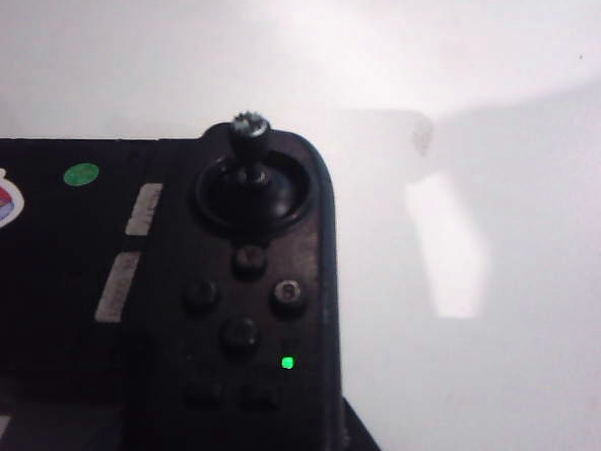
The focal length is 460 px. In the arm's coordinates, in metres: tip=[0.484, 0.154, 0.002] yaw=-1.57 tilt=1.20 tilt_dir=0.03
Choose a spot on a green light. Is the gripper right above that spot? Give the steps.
Green light: pixel (285, 363)
Going straight down, the gripper lands at: (238, 401)
Offset right in the image ≈ 0.011 m
Offset up in the image ≈ 0.003 m
Image right, in the arm's axes = (cos(yaw), sin(yaw)) = (cos(-1.57), sin(-1.57)) = (0.001, -1.000)
Image up, in the arm's axes = (-sin(yaw), cos(yaw)) = (1.000, 0.001)
Move = offset right × image right + offset up × image up = 0.011 × (0.001, -1.000) + 0.003 × (1.000, 0.001) = (0.003, -0.011) m
New position = tip + move = (0.484, 0.154) + (0.003, -0.011) = (0.487, 0.143) m
Distance to move = √(0.003² + (-0.011)²) = 0.011 m
Lined up (within 0.02 m)? 0.011 < 0.02, so yes
